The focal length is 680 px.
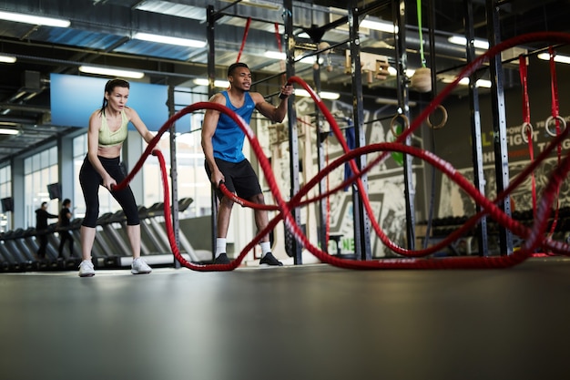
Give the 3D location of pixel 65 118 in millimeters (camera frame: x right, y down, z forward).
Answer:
(-3673, -1186, 11391)

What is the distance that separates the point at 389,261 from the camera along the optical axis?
3361 millimetres

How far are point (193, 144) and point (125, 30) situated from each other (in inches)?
302

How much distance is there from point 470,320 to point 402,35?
192 inches

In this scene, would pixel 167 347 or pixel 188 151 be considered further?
pixel 188 151

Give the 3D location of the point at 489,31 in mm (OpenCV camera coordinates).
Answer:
(1351, -1047, 4508)

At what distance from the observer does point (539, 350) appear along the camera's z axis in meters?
1.04

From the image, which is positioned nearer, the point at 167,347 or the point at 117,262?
the point at 167,347

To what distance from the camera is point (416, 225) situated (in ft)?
56.6

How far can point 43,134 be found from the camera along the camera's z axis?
2161cm

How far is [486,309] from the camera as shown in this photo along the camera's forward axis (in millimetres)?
1506

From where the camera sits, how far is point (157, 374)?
1.03 meters

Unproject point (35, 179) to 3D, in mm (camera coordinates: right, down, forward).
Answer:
(-9003, -362, 24656)

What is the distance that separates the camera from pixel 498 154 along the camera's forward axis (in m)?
4.45

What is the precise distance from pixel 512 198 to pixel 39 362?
14.6 meters

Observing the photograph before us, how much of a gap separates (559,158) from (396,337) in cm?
330

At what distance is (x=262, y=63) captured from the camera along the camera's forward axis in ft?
45.9

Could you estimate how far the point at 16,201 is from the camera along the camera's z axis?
2495cm

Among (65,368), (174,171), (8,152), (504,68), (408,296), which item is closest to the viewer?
(65,368)

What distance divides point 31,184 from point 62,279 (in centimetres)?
2219

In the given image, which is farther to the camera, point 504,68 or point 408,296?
point 504,68

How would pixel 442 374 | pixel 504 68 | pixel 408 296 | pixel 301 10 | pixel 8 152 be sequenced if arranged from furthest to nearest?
pixel 8 152 → pixel 504 68 → pixel 301 10 → pixel 408 296 → pixel 442 374

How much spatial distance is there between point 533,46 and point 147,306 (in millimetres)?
12742
